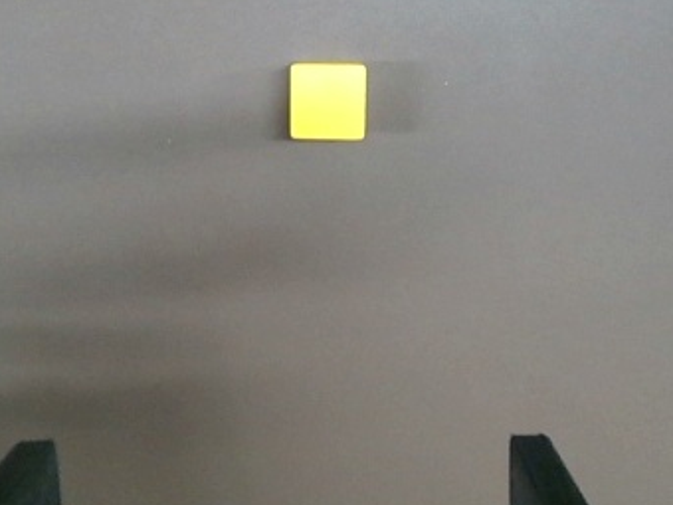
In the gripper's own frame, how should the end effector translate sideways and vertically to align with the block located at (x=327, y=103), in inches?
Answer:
0.4 inches right, 2.5 inches up.
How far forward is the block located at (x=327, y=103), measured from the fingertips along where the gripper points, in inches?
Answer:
Approx. 14.2 inches.
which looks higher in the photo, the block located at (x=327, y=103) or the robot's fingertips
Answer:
The block located at (x=327, y=103).
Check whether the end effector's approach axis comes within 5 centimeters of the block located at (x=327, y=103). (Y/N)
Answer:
N.
